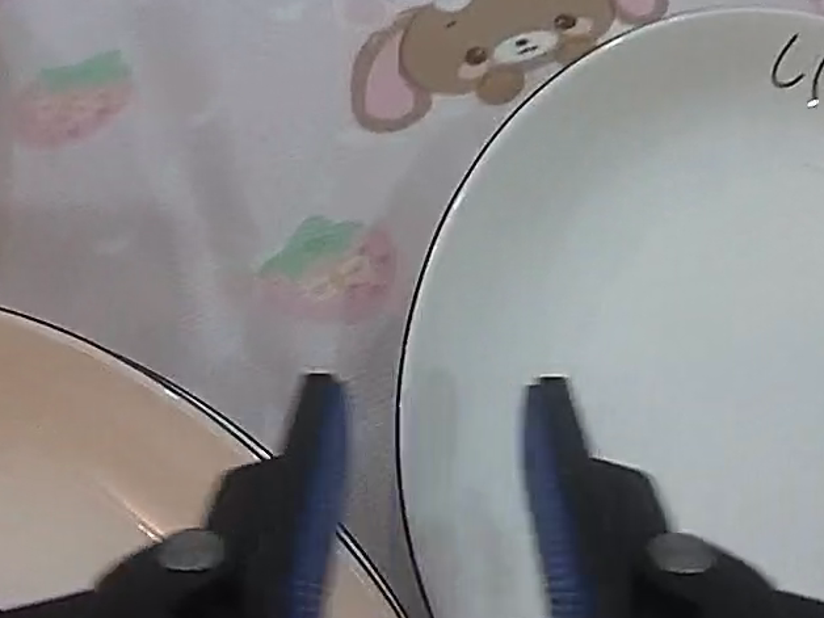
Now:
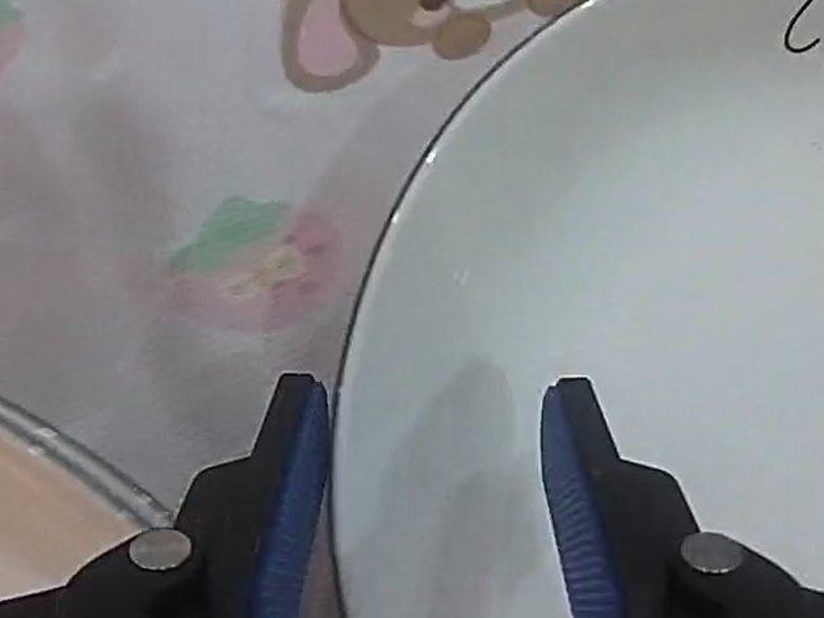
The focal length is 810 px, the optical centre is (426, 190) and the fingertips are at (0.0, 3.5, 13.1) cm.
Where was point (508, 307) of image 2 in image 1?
[540, 299]
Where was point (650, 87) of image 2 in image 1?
[655, 119]
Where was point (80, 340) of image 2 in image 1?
[188, 332]
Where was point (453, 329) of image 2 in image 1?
[491, 326]
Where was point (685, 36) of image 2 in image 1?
[684, 76]
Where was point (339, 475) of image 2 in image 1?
[402, 443]
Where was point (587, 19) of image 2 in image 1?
[599, 63]
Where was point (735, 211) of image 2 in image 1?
[734, 222]
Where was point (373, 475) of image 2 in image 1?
[428, 443]
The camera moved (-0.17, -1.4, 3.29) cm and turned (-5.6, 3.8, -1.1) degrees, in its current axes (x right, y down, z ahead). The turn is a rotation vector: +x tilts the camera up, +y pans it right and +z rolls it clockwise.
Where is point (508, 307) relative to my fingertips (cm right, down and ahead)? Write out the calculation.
Same point in image 1: (540, 299)
Lens distortion: small
With the camera's turn undone = (540, 299) rotated by (5.6, -3.8, 1.1) degrees = (484, 220)
Shift in y = 220 - 307 = -87 px
Pixels from centre = 220 - 190 = 30 px
Depth = (focal length × move down - pixels from centre × move ahead) / shift = (810 × (-1.4) - 30 × 3.29) / (-87) = (-1134 - 98.7) / (-87) = -1232.7 / (-87) = 14.2 cm
Right of the camera = (x - centre x) × depth / focal length = (508 - 426) × 14.2 / 810 = 1.4 cm
Down from the camera = (y - centre y) × depth / focal length = (307 - 190) × 14.2 / 810 = 2.1 cm
Offset = (right, down, depth) - fingertips = (1.4, 2.1, 14.2) - (0.0, 3.5, 13.1) = (1.4, -1.4, 1.1) cm
Would closing now pinch that exact spot? maybe
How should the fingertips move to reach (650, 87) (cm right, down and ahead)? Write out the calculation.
Same point in image 1: (655, 119)
Lens distortion: small
With the camera's turn undone = (655, 119) rotated by (5.6, -3.8, 1.1) degrees = (603, 44)
Shift in x = 603 - 650 = -47 px
Pixels from centre = 603 - 426 = 177 px
Depth = (focal length × move right - pixels from centre × move ahead) / shift = (810 × (-0.17) - 177 × 3.29) / (-47) = (-137.7 - 582.33) / (-47) = -720.03 / (-47) = 15.3 cm
Right of the camera ≈ 4.4 cm
Down from the camera ≈ -2.0 cm
Offset = (right, down, depth) - fingertips = (4.4, -2.0, 15.3) - (0.0, 3.5, 13.1) = (4.4, -5.5, 2.2) cm
Would closing now pinch that exact spot? no
